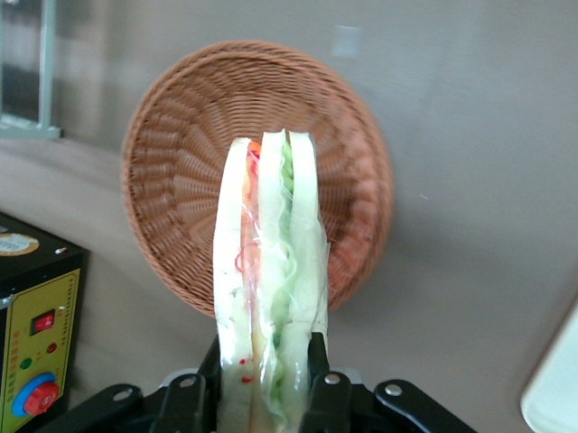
As for the sandwich near column 269, row 299 and the spot at pixel column 407, row 189, the farther away is the spot at pixel column 407, row 189.
The estimated depth of the spot at pixel column 350, row 416 from the camera is 3.9 in.
From the lens, the spot at pixel column 79, row 114 is about 17.9 in away.
Weighing the spot at pixel column 120, row 401 against the spot at pixel column 81, row 30 for camera distance, the nearer is the spot at pixel column 120, row 401.
Comparing the spot at pixel column 31, row 409 with the spot at pixel column 369, row 394, the nearer to the camera is the spot at pixel column 369, row 394.
Going straight from the spot at pixel column 350, row 416 to the sandwich near column 269, row 299 covers 1.9 in.
